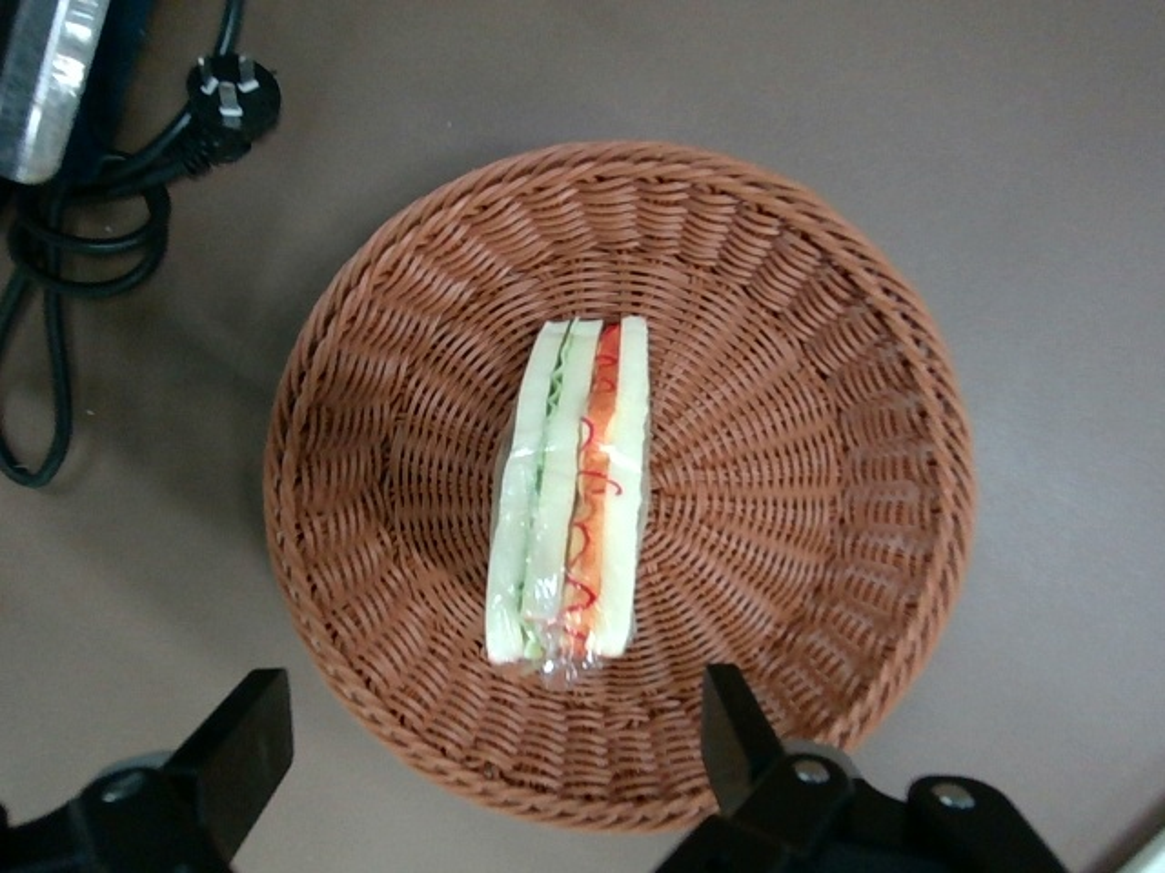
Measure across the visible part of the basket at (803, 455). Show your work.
True span ≈ 29.0 cm
Opposite edges: (300, 632), (934, 330)
Apparent span = √((934 - 300)² + (632 - 330)²) = 702 px
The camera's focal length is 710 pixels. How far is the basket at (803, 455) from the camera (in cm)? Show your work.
Distance from the camera = focal length · true span / apparent span = 710 · 29.0 / 702 = 29.3 cm
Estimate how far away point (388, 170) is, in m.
0.329
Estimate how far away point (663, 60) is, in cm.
32.0
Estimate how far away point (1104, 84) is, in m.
0.317
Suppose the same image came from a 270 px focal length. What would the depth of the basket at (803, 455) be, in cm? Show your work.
Distance from the camera = focal length · true span / apparent span = 270 · 29.0 / 702 = 11.2 cm
